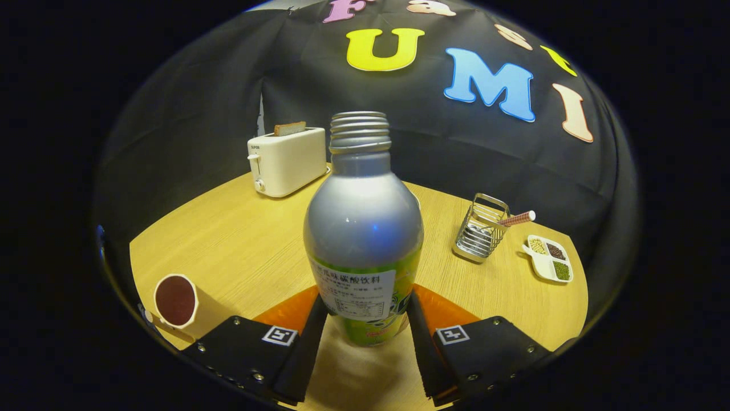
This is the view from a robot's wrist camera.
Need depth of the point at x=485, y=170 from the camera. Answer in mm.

521 mm

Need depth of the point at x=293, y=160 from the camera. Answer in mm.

429 mm

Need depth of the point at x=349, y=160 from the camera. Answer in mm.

79 mm

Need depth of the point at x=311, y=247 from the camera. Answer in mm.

86 mm

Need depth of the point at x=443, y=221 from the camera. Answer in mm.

372 mm

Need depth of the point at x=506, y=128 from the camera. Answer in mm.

414 mm

